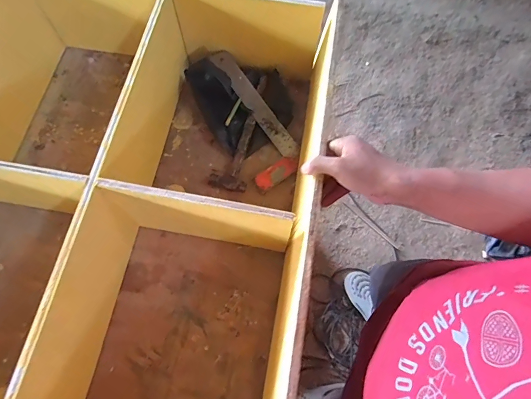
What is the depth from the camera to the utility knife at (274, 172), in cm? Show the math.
Edges: (257, 186), (297, 159)
Physical span across the view ≈ 9.8 cm
Span in the image = sqrt((297 - 257)^2 + (186 - 159)^2) = 48 px
Focal length ≈ 360 px
Distance from the camera = focal length * physical span / span in the image = 360 * 9.8 / 48 = 73.5 cm
